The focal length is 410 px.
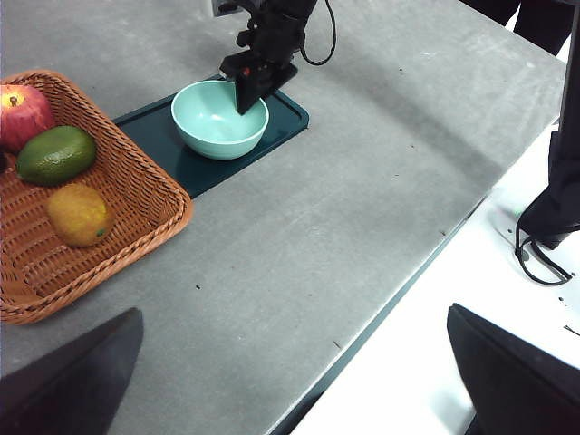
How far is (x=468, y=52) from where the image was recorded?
83.8cm

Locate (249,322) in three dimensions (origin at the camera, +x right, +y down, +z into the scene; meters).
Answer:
(-0.049, 0.108, 0.426)

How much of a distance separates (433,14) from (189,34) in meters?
0.542

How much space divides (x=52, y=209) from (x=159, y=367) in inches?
7.34

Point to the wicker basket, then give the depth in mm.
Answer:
(135, 182), 454 mm

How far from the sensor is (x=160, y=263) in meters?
0.447

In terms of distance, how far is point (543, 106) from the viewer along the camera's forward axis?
770mm

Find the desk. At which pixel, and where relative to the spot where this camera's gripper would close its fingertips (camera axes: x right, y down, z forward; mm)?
(299, 236), offset (2, -7, 378)

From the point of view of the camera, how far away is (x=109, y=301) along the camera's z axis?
0.413 m

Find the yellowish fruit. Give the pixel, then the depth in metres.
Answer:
[80, 214], 0.399 metres

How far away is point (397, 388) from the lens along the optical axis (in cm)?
41.8

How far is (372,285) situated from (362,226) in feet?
0.274

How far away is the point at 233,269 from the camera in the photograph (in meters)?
0.458

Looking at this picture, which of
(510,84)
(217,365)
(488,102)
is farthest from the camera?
(510,84)

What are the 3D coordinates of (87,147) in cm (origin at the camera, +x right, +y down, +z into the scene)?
(-23.1, -7.8, 45.8)

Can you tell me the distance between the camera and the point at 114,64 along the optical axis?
2.051 ft

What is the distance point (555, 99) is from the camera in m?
0.793

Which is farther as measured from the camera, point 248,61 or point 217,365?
point 248,61

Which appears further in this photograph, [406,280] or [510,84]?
[510,84]

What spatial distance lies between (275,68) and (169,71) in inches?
7.68
